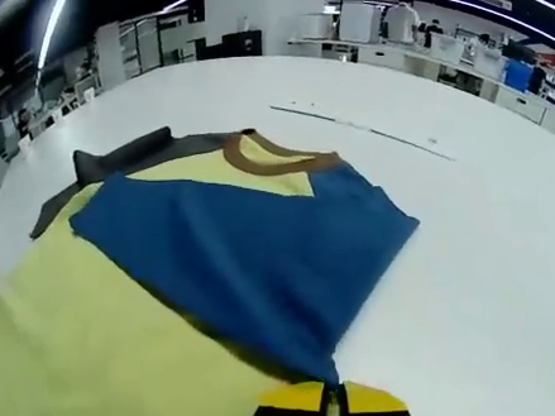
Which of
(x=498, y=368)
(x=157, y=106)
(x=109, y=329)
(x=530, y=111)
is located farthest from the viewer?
(x=530, y=111)

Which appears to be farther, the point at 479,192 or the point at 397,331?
the point at 479,192

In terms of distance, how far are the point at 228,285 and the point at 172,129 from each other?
1.122 feet

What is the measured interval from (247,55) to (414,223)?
2.680 metres

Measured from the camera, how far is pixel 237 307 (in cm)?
14.2

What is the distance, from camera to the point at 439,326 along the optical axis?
12.2 cm

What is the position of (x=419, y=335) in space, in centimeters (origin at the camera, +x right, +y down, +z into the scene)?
(7.8, 7.0, 12.0)

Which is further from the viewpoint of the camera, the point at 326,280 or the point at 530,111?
the point at 530,111

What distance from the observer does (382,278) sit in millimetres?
154

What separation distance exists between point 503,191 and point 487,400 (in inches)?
9.56

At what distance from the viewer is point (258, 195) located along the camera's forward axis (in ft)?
0.742

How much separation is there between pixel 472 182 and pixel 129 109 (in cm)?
78.7

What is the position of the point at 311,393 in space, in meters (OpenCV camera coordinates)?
(0.010, 0.067, 0.079)

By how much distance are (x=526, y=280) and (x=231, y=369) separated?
8.73 inches

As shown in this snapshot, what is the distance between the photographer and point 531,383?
0.076 m

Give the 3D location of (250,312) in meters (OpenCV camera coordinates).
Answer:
(-0.016, 0.057, 0.138)

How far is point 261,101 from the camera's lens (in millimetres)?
467

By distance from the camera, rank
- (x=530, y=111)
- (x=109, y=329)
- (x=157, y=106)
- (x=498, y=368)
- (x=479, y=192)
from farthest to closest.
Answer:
1. (x=530, y=111)
2. (x=157, y=106)
3. (x=479, y=192)
4. (x=109, y=329)
5. (x=498, y=368)

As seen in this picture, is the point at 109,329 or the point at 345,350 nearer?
the point at 345,350

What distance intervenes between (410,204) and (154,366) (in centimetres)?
22.7

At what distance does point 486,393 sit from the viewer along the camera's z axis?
83mm

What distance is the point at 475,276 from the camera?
0.145 m

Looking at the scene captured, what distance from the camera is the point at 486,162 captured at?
27.7 cm
